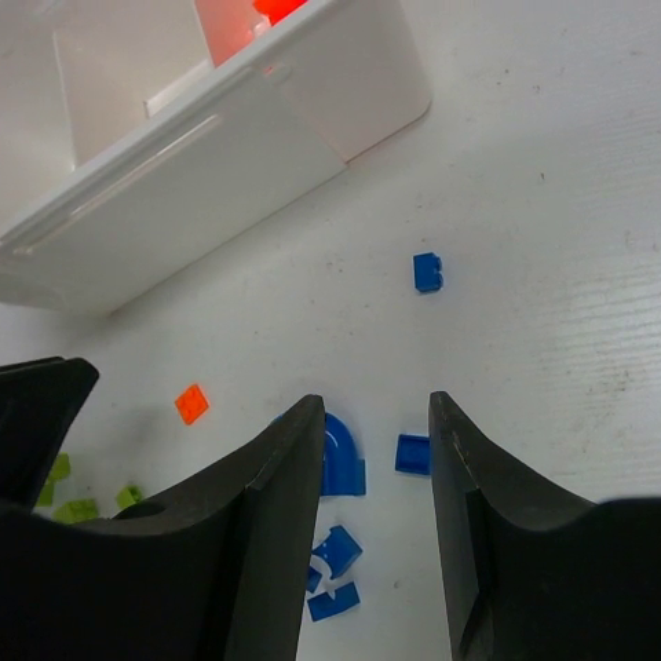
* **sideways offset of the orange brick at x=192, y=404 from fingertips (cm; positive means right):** -10.4
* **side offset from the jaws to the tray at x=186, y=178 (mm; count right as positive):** -87
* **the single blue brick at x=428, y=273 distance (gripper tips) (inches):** 4.3
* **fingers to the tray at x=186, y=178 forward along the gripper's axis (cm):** 12.6
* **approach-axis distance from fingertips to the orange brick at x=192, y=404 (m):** 0.079
